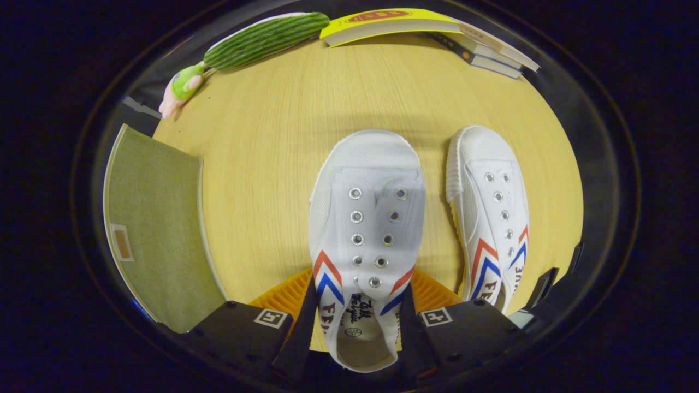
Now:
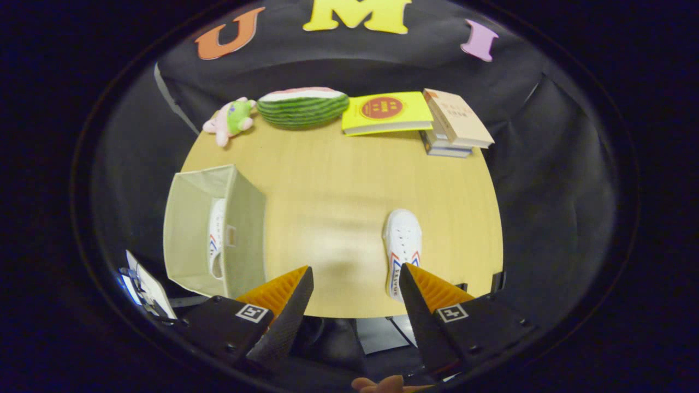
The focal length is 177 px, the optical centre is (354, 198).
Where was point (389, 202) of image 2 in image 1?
[440, 119]
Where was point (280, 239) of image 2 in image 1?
[221, 230]
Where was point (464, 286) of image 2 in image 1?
[555, 274]
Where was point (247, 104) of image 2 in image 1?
[196, 66]
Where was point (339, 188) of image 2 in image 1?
[324, 104]
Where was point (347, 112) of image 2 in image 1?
[328, 27]
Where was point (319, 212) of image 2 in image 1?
[283, 158]
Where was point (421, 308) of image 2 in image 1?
on the gripper
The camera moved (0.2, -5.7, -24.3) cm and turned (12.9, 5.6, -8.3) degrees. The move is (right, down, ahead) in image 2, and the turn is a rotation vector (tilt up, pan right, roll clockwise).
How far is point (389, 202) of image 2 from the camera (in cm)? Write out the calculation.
In image 1: (440, 119)
Lens distortion: too large to triangulate
Depth ≈ 42.0 cm
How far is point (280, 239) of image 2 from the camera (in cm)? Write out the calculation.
In image 1: (221, 230)
Lens distortion: too large to triangulate
Depth ≈ 36.8 cm
